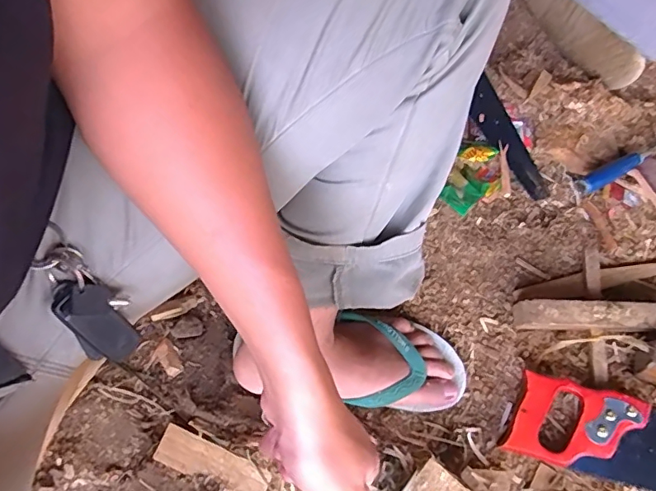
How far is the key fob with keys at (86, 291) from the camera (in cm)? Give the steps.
Opposite edges: (48, 226), (140, 342)
Physical size ~ 10.3 cm
Apparent size = sqrt((140 - 48)**2 + (342 - 226)**2) = 148 px
Focal length ~ 500 px
Distance from the camera = focal length * physical size / apparent size = 500 * 10.3 / 148 = 34.8 cm
